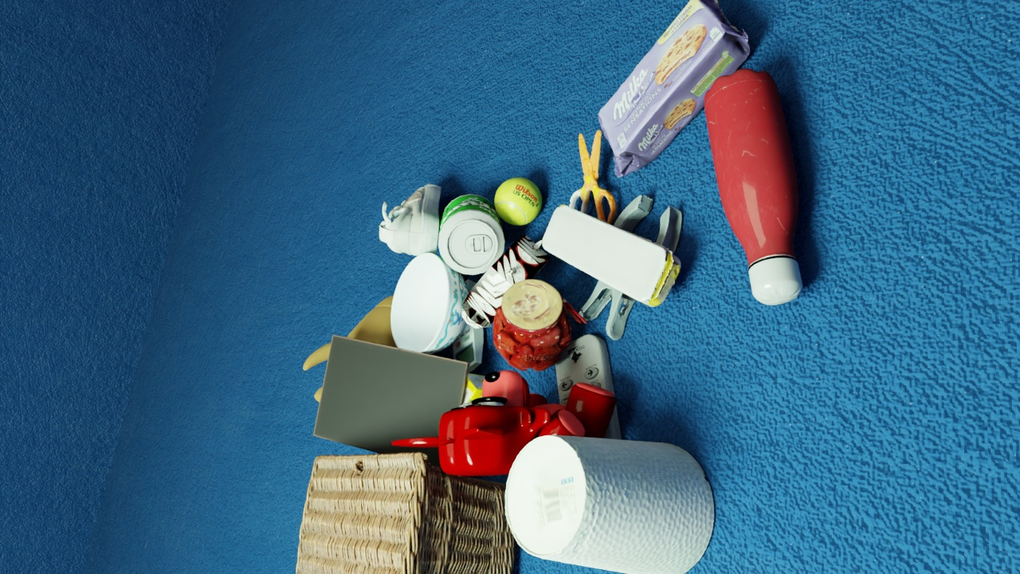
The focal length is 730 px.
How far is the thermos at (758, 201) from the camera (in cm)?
70.3
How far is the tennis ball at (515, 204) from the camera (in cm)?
100.4
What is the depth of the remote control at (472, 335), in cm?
105.3
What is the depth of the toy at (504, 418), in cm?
76.6
